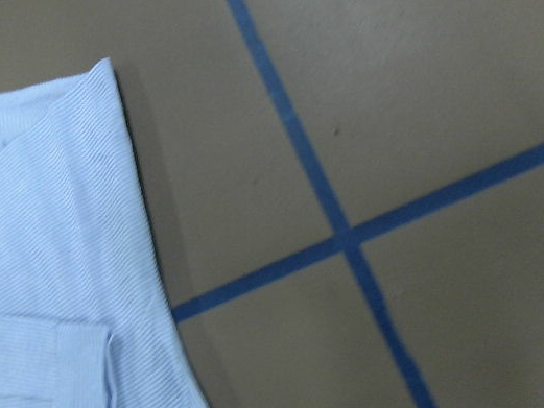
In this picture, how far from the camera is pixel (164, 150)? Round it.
Maybe 12 in.
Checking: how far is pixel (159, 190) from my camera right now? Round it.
Pixel (159, 190) sits about 12 in away.
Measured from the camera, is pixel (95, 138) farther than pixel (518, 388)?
yes
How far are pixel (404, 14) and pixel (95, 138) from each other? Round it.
Best guess: 8 in.
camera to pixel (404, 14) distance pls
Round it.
The depth is 10 in.
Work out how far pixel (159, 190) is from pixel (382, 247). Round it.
Estimated: 5 in.
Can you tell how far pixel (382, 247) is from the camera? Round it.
It's about 10 in away.
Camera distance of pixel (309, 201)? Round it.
The depth is 11 in.
